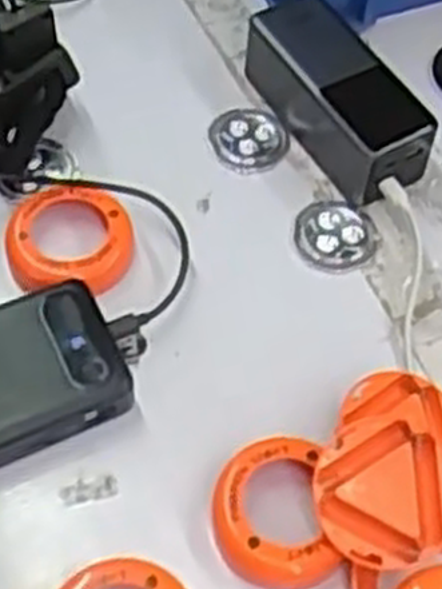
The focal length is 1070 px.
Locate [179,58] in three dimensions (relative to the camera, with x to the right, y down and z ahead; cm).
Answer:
(-2.7, -15.3, 68.8)

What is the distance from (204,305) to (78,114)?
15.2cm

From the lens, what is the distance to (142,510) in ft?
1.710

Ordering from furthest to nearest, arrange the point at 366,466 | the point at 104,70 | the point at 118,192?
the point at 104,70, the point at 118,192, the point at 366,466

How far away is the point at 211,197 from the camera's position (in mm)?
628

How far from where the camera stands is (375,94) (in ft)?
2.040

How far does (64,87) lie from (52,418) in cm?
20.6

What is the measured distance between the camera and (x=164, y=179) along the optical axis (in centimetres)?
63.0

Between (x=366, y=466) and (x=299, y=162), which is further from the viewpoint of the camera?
(x=299, y=162)

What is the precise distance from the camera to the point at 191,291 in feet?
1.938

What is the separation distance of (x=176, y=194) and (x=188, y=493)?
18.3 centimetres

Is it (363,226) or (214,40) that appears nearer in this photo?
(363,226)

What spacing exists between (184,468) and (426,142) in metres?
0.229

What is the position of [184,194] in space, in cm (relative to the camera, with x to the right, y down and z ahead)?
(-2.1, -5.8, 62.7)

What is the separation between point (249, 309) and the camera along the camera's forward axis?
23.24 inches

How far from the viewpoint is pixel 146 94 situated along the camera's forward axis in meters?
0.664

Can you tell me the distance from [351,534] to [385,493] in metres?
0.023

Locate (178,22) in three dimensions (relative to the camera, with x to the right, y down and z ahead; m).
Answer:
(-0.029, -0.183, 0.712)

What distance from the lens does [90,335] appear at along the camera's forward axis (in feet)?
1.787

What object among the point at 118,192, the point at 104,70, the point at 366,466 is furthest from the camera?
the point at 104,70

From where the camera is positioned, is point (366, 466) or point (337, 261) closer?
point (366, 466)

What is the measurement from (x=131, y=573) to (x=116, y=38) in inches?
14.38

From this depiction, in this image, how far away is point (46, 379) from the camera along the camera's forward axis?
0.528 metres
